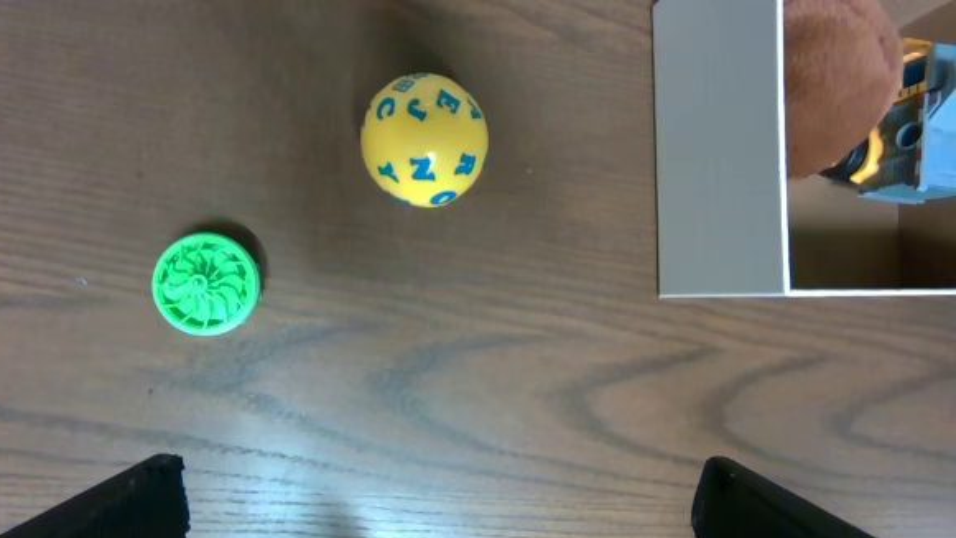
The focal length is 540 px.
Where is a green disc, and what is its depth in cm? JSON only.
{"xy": [204, 278], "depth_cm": 26.6}
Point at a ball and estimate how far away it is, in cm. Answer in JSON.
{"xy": [423, 132], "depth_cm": 24.7}
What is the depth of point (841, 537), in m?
0.07
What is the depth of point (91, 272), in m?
0.28
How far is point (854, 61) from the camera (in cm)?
24.5
